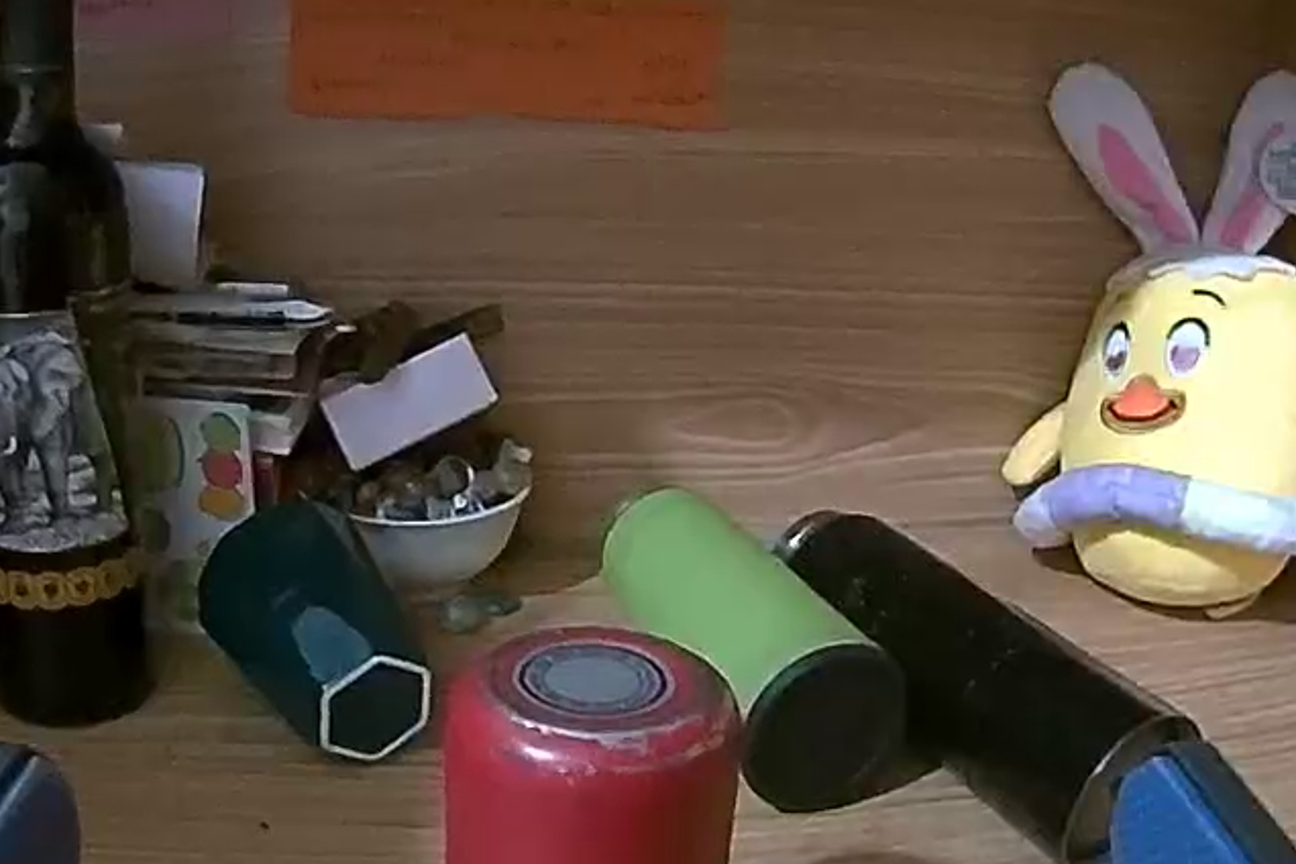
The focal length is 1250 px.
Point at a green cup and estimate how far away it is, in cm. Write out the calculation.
Position in the image: (298, 604)
Opposite edges: (250, 679), (392, 590)
Size in pixels = √((392 − 250)² + (679 − 590)²) = 168 px
Real size ≈ 6.3 cm
Depth = focal length × real size ÷ size in pixels = 1250 × 6.3 ÷ 168 = 46.9 cm
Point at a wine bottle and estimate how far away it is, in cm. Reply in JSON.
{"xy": [39, 253], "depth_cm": 39.9}
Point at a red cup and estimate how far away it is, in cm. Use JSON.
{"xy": [594, 750], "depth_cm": 23.0}
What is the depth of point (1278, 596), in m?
0.61
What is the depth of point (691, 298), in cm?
64.4
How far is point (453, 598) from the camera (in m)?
0.56
